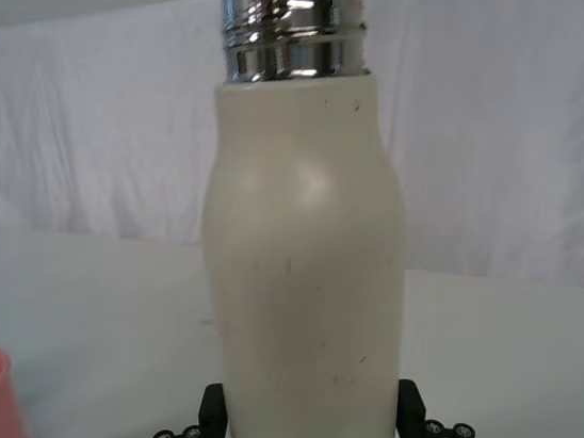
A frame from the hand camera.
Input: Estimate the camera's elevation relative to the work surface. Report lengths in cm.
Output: The camera is at 20.2 cm.
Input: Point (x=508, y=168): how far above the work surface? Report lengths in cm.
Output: It's 10.5 cm up.
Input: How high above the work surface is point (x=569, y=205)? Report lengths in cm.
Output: It's 6.6 cm up.
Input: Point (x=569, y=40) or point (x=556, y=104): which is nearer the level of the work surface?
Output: It's point (x=556, y=104).
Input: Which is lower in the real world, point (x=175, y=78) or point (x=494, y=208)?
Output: Point (x=494, y=208) is lower.
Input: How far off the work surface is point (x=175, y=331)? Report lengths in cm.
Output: It's 0.0 cm up.
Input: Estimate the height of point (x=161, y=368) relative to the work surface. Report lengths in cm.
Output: Its height is 0.0 cm.
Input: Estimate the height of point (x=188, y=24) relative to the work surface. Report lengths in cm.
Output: Its height is 28.4 cm.
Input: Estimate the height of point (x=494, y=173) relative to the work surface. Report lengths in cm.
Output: It's 9.9 cm up.
